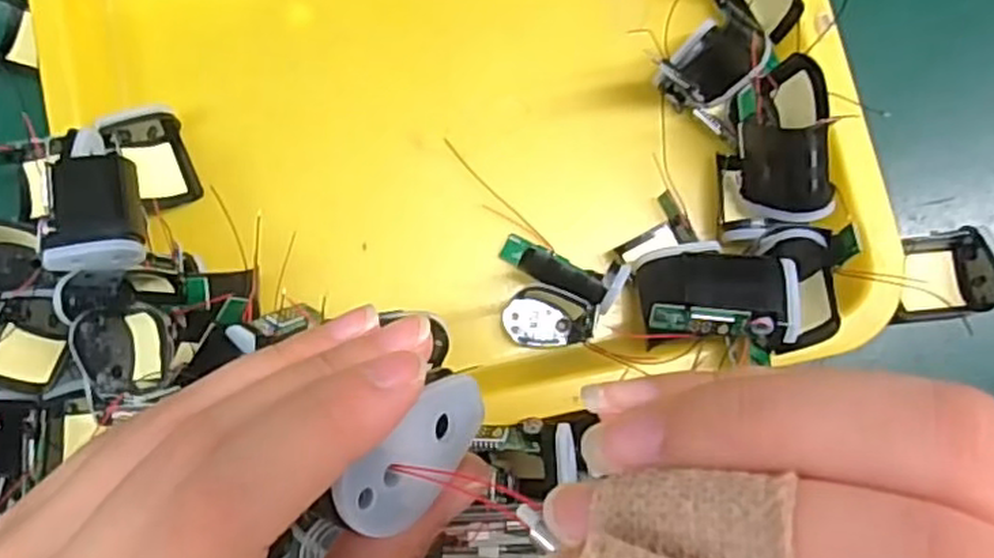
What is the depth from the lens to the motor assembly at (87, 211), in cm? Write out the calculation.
Edge pixels: (92, 131), (92, 274)
True size across the view: about 5.8 cm
Size in pixels = 274 - 131 = 143 px
Focal length: about 780 px
Distance from the camera = focal length * true size / size in pixels = 780 * 5.8 / 143 = 31.6 cm
